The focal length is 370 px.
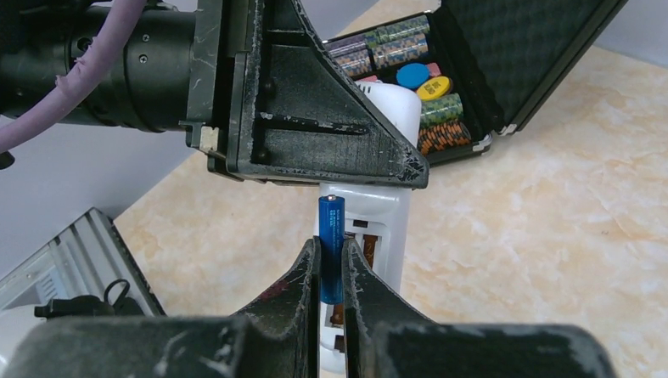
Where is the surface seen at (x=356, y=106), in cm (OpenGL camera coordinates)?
(1.0, 3.6, -16.3)

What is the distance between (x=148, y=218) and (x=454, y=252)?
0.470m

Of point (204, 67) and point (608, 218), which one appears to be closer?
point (204, 67)

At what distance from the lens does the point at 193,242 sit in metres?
0.541

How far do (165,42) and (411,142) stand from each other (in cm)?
11.6

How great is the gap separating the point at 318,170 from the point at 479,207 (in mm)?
350

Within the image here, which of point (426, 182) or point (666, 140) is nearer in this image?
point (426, 182)

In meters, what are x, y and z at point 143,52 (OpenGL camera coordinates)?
(-0.081, 0.058, -0.159)

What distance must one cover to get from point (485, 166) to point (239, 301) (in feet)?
1.199

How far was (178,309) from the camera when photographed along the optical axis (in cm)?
48.9

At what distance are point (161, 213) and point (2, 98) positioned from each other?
1.464ft

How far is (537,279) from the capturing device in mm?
389

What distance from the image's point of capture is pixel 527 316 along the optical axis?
37.3cm

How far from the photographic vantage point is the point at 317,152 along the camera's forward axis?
6.29 inches

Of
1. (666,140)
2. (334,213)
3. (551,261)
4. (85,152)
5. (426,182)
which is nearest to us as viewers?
(334,213)

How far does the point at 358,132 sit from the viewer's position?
0.162m

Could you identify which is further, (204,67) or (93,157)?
(93,157)

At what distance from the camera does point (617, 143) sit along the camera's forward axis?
0.445 meters

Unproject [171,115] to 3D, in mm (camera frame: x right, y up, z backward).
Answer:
(-75, 34, -171)

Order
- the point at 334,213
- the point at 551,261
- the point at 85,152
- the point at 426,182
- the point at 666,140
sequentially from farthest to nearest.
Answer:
the point at 85,152 → the point at 666,140 → the point at 551,261 → the point at 426,182 → the point at 334,213

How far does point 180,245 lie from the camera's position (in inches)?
21.48

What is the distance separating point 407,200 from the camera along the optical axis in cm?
17.2

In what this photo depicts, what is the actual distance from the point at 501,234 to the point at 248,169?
0.367 m
